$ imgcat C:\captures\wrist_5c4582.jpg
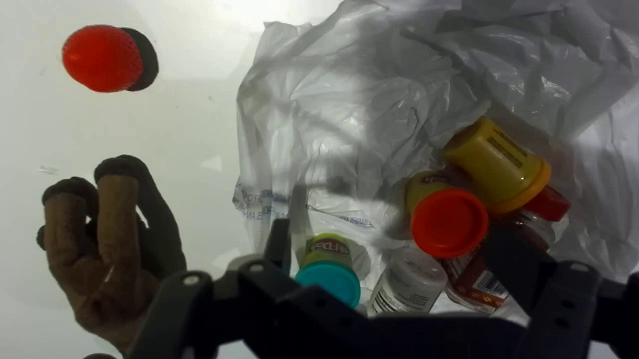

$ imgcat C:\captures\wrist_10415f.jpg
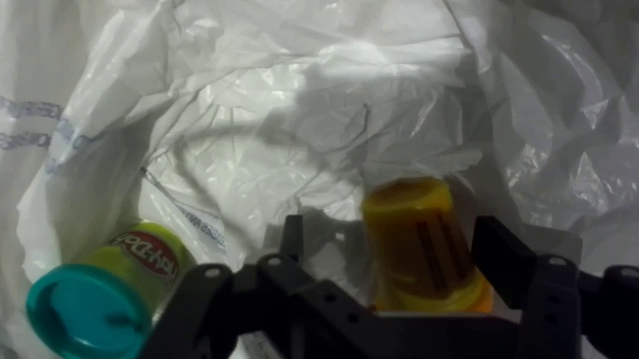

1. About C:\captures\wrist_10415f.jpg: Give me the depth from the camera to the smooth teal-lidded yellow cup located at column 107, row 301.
15.1 centimetres
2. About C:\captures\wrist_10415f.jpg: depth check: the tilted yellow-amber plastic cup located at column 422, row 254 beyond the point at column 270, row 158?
no
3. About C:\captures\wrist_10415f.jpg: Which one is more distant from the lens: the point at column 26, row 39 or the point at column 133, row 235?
the point at column 133, row 235
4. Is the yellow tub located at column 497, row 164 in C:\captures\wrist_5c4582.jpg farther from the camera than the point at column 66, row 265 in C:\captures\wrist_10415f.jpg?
yes
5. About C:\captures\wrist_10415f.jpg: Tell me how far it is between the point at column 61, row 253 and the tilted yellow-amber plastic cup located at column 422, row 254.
14.5 centimetres
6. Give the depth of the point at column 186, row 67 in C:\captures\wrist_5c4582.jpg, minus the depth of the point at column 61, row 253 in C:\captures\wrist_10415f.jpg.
11.4 centimetres
